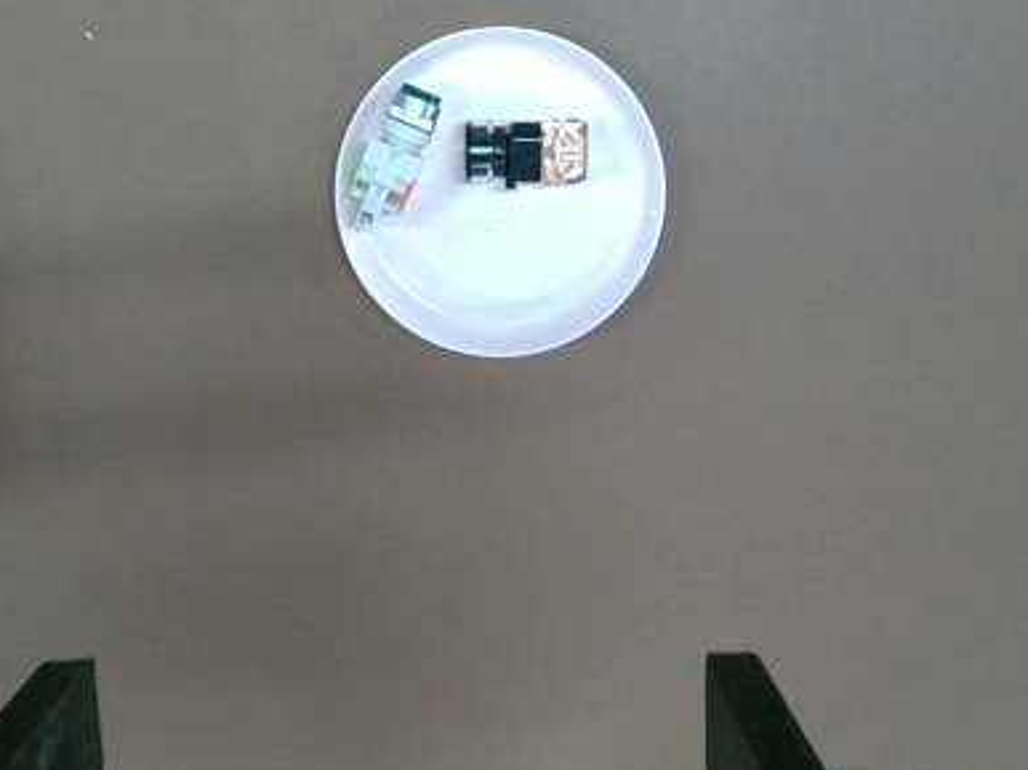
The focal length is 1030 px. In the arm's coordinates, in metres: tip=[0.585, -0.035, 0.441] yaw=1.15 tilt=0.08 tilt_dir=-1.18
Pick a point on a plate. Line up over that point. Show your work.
Plate: at (496, 270)
Where the gripper would land: (486, 268)
Gap right in the image ≈ 0.006 m
Gap up in the image ≈ -0.002 m
Image right, in the arm's axes = (cos(yaw), sin(yaw)) = (cos(1.15), sin(1.15)) = (0.408, 0.913)
Image up, in the arm's axes = (-sin(yaw), cos(yaw)) = (-0.913, 0.408)
Move = gap right × image right + gap up × image up = 0.006 × (0.408, 0.913) + (-0.002) × (-0.913, 0.408) = (0.004, 0.005) m
New position = tip + move = (0.585, -0.035) + (0.004, 0.005) = (0.589, -0.030) m
Distance to move = √(0.004² + 0.005²) = 0.006 m
Lined up before the move (within 0.02 m)? 0.006 < 0.02, so yes
